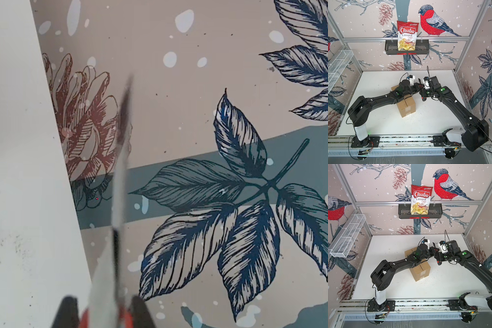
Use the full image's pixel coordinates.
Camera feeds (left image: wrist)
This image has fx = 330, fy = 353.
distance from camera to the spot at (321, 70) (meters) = 0.50
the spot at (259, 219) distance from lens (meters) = 0.55
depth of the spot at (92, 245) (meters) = 0.62
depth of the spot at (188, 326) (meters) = 0.60
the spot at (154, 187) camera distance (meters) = 0.58
